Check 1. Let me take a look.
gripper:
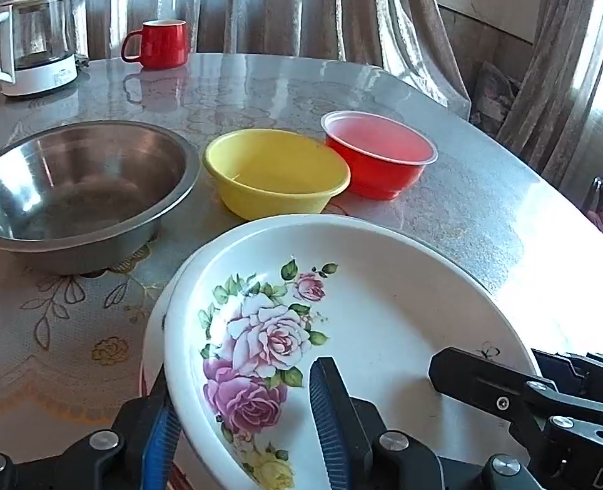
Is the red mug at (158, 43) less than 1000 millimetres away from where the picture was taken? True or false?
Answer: true
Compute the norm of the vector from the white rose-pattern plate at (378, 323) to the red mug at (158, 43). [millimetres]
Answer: 625 millimetres
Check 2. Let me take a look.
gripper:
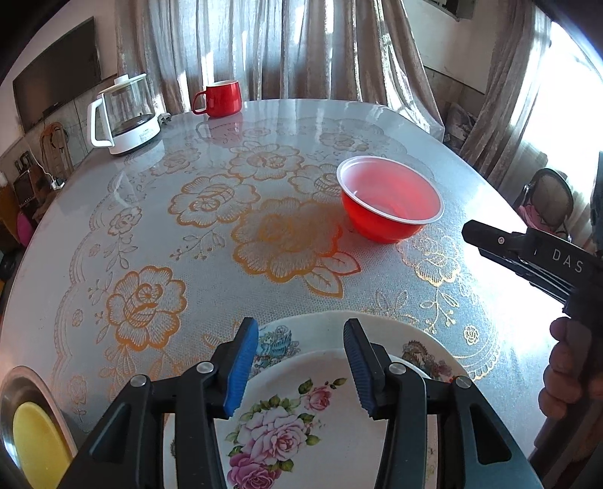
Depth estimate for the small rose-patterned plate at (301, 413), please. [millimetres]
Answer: 118 millimetres
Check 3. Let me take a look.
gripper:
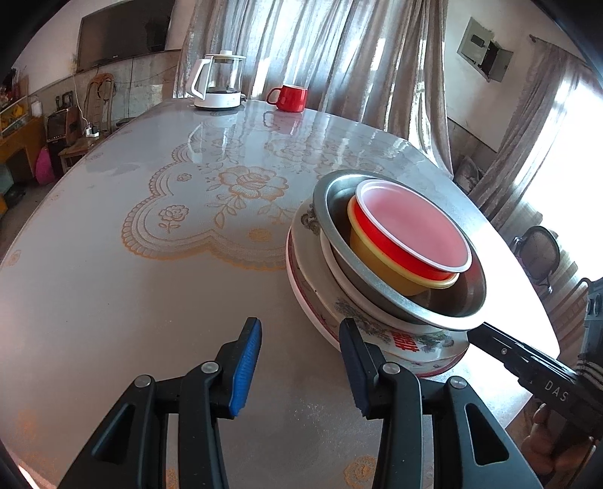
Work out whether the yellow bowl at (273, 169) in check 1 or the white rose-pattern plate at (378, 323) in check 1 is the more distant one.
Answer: the yellow bowl
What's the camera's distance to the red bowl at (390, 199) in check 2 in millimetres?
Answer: 257 millimetres
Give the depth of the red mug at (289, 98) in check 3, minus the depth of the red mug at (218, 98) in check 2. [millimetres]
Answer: 158 millimetres
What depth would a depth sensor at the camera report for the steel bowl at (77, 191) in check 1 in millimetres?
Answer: 266 millimetres
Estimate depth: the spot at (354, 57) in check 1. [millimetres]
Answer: 1649 millimetres
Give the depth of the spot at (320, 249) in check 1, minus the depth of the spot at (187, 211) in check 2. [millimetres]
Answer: -74 millimetres
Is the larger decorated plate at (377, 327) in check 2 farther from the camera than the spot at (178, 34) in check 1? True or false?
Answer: false
